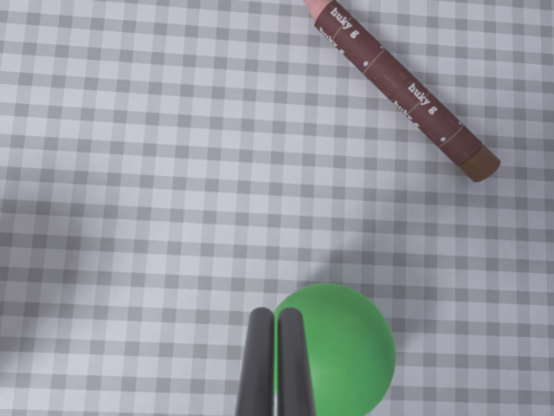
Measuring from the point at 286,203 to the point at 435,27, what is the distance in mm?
133

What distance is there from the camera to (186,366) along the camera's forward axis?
7.18 inches

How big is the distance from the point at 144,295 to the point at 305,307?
3.49 inches

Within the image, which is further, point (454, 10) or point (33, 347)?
point (454, 10)

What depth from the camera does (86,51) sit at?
196 millimetres

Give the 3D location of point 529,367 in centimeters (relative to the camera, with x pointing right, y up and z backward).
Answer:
(13.3, -8.4, -19.1)

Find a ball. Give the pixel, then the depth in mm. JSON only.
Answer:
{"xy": [343, 348], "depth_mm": 133}

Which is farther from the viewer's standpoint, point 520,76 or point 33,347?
point 520,76

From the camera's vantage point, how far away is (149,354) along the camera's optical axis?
0.18 meters

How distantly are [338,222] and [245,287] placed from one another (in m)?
0.06

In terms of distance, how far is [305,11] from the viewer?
20.5 cm

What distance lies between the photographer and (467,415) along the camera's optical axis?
187 mm

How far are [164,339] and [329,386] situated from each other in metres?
0.09

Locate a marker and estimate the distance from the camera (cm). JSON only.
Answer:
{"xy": [403, 89], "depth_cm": 18.7}

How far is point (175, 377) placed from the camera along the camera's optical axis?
0.18m

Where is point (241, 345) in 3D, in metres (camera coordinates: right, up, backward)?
(-0.018, -0.070, -0.185)

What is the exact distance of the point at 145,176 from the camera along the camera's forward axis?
7.52 inches

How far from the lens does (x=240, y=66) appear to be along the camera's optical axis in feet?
0.66
